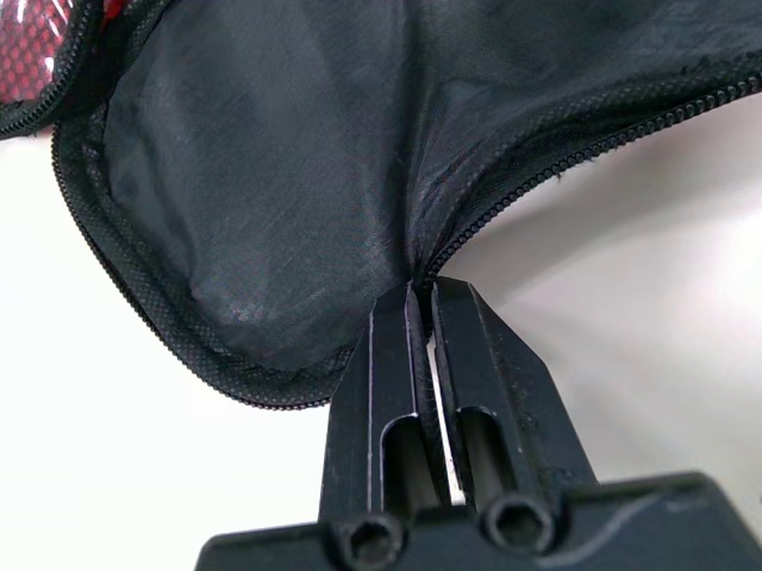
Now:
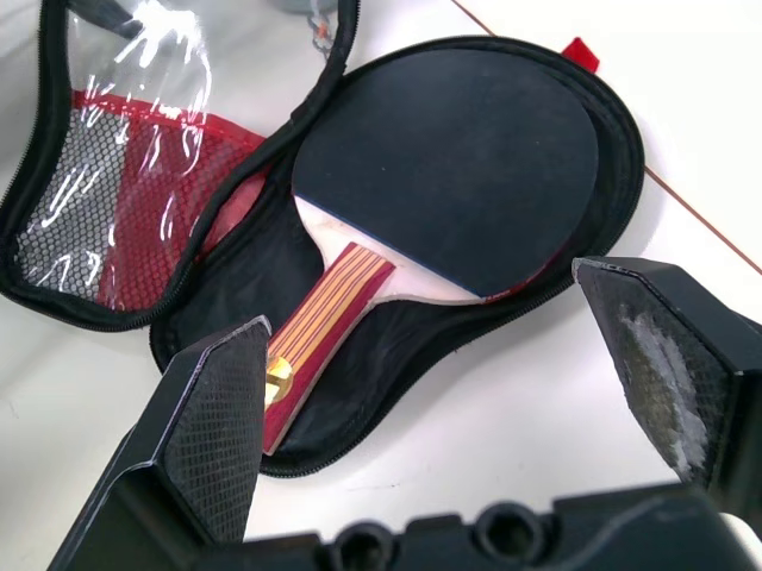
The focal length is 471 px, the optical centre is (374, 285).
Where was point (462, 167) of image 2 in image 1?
out of view
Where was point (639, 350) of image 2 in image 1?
on the gripper
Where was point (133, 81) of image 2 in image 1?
out of view
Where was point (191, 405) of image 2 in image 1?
on the gripper
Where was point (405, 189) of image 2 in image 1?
out of view
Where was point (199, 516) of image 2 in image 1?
on the gripper
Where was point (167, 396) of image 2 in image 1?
on the gripper
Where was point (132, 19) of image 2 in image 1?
out of view
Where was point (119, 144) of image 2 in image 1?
out of view
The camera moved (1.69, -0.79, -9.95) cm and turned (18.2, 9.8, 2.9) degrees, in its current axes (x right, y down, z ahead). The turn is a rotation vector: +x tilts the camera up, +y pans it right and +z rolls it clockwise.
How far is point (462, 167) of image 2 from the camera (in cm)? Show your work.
In image 1: out of view, so can't triangulate
Depth by eye ≈ 24.0 cm
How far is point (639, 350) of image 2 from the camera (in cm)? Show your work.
In image 1: it moves with the camera, so can't triangulate
Depth by eye ≈ 7.9 cm
